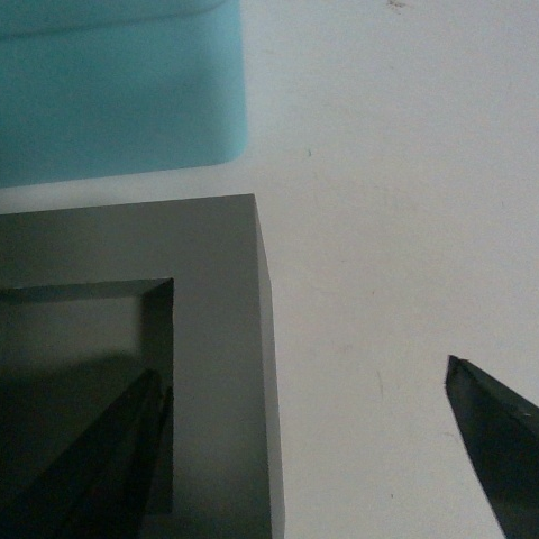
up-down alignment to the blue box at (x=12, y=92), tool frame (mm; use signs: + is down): -49
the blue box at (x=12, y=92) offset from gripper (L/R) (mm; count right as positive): -85
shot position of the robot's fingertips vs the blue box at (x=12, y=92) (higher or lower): lower
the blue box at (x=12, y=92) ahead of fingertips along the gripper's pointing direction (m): 0.078
